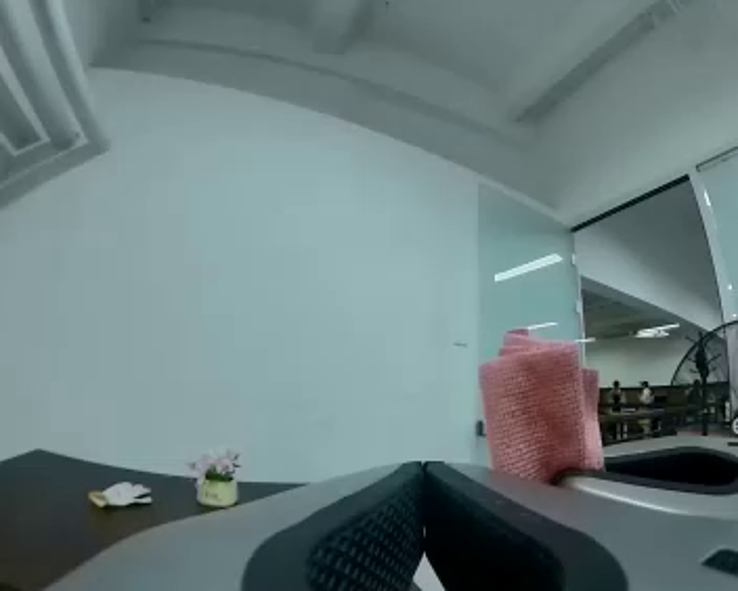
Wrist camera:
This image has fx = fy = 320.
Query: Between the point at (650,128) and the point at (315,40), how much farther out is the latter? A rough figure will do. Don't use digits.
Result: Forty-eight centimetres
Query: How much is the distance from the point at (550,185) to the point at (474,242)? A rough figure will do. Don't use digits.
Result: One hundred twenty-two centimetres
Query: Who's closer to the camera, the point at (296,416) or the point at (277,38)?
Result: The point at (296,416)
